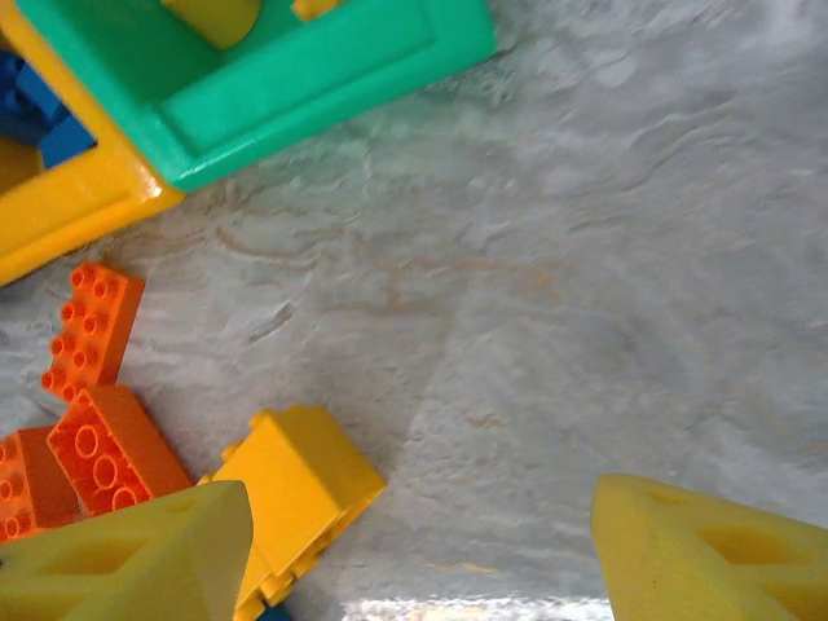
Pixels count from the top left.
In image pixels, stepping by dx = x of the yellow lego at pixel (308,479) minus x of the wider orange brick at pixel (39,501) moves you which way, left or right?
A) right B) left
A)
If I put my fingers on the right side of the yellow lego at pixel (308,479), from the camera's view, are they between the yellow lego at pixel (308,479) and the wider orange brick at pixel (39,501)?
A) yes B) no
B)
